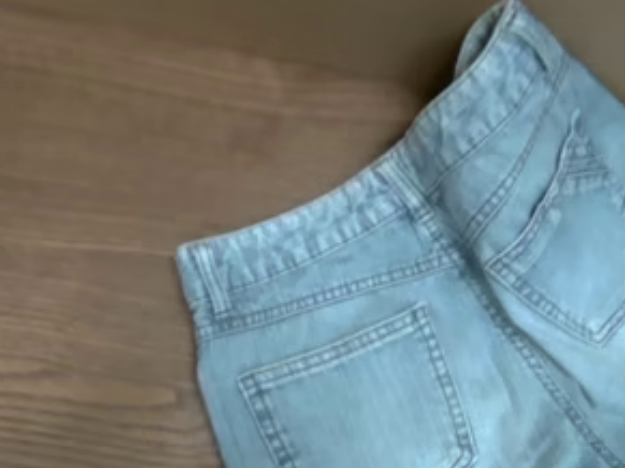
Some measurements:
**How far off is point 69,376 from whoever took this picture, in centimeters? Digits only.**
45.1

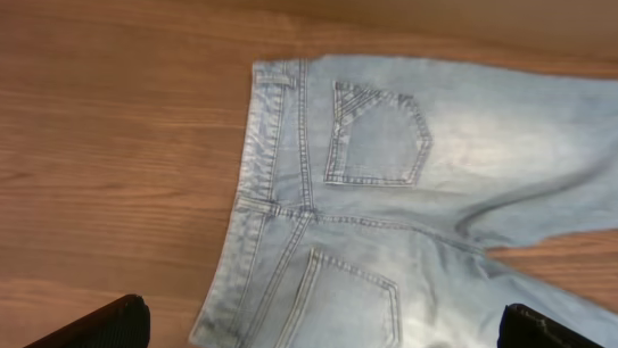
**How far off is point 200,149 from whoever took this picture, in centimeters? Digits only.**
46.1

